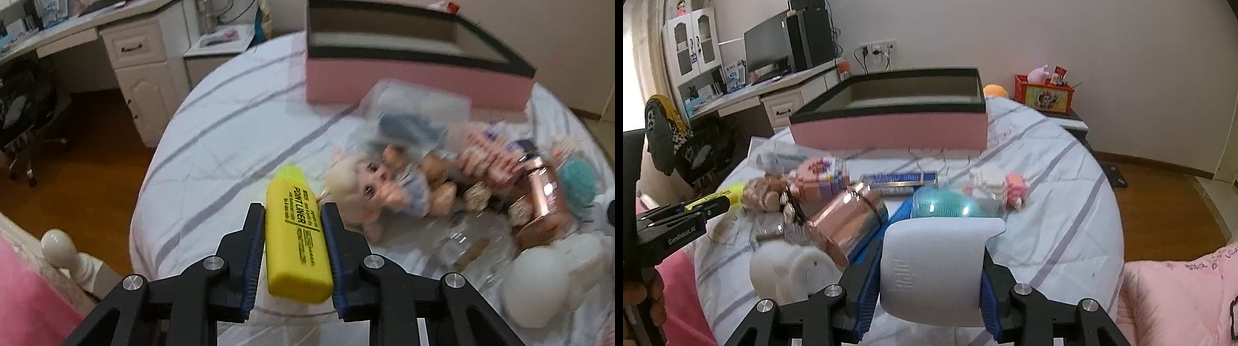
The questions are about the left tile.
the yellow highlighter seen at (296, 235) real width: 0.8 inches
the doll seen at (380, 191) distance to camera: 5.4 inches
